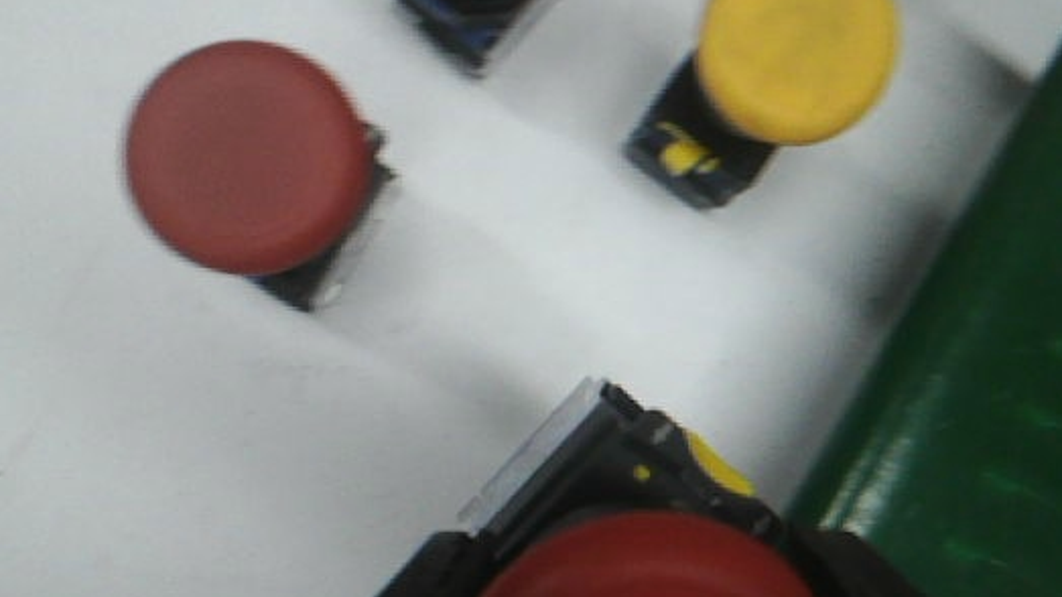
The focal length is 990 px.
[request] Reading the photo right to left like a line of Arabic text, do you come to the yellow button at 799,27 before or after the photo's centre?
[reply] before
[request] Which way should the wrist shift in the image, left or right, to go from hovering above the yellow button at 799,27 to hovering above the red button at 248,141?
[reply] left
